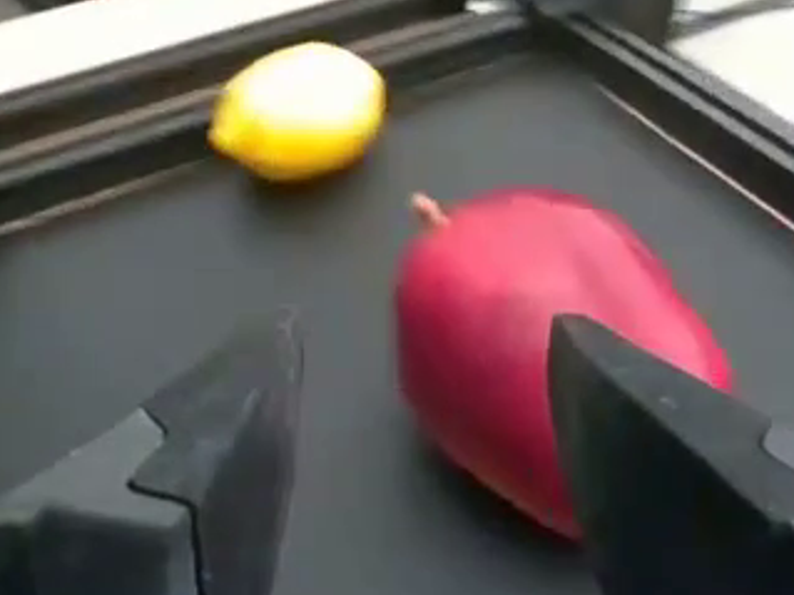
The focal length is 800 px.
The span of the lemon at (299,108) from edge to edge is 6 cm.
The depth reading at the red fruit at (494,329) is 19 cm.
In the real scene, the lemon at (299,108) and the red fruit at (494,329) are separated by 15 cm, point to point.
